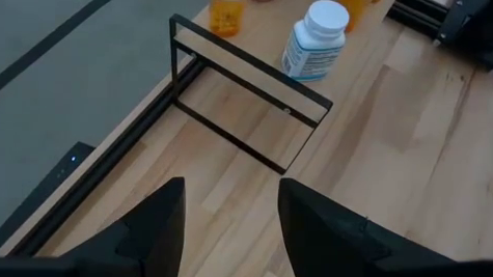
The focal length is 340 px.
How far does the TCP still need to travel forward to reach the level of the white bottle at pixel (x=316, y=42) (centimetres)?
I'd say 24.8 cm.
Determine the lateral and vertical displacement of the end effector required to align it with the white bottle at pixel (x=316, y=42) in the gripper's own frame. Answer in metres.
The gripper should go 0.097 m to the right and 0.032 m up.
